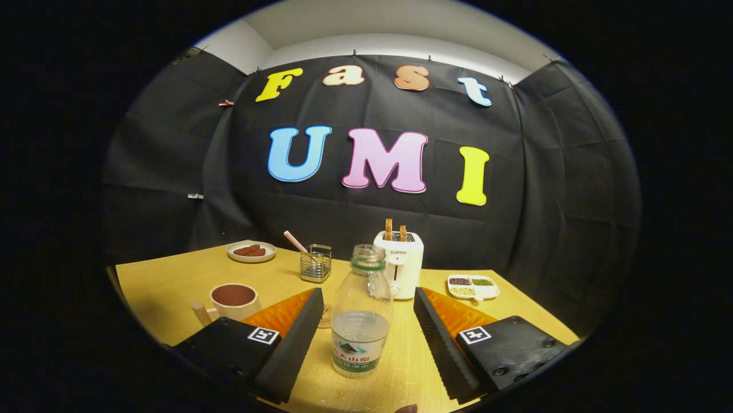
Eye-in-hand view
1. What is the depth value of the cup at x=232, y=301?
approx. 19.6 centimetres
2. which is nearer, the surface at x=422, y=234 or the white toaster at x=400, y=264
the white toaster at x=400, y=264
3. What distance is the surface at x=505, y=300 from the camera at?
approx. 36.1 centimetres
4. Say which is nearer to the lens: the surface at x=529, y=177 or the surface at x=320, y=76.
the surface at x=529, y=177
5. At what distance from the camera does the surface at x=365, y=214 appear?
approx. 75.4 centimetres
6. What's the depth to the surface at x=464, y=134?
approx. 70.4 centimetres
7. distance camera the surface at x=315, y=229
approx. 78.1 centimetres
